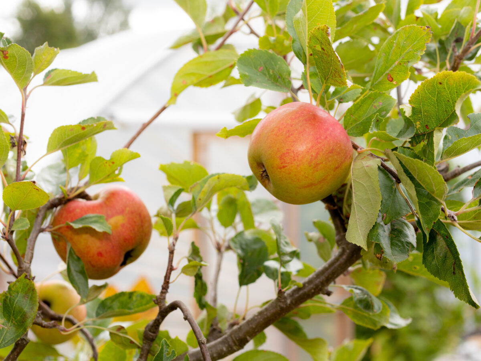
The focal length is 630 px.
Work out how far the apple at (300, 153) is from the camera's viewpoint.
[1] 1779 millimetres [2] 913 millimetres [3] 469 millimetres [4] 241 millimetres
3
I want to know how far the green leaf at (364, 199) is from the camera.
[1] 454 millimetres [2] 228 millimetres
1
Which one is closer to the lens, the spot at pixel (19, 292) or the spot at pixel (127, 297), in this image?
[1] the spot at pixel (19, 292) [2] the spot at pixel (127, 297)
1
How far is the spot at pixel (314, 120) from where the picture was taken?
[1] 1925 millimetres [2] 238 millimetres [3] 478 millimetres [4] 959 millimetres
3
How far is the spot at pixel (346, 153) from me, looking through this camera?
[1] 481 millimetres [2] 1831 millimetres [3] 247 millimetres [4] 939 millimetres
1
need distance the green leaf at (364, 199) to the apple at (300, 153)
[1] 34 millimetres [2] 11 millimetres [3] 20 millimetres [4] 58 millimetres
4
